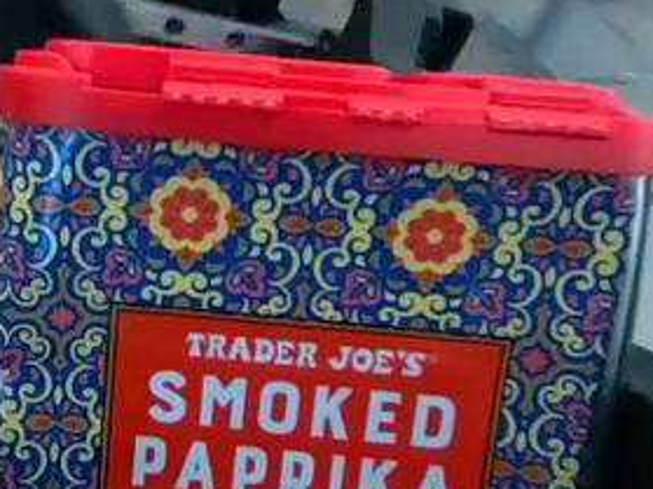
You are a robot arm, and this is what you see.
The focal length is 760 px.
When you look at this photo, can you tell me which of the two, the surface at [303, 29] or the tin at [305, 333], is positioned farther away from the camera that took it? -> the surface at [303, 29]
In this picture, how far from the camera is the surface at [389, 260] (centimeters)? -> about 7 centimeters
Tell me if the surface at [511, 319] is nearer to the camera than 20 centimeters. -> yes
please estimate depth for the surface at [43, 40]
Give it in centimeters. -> about 17 centimeters
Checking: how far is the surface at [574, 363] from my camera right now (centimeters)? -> about 7 centimeters
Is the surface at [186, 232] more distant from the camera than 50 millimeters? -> yes
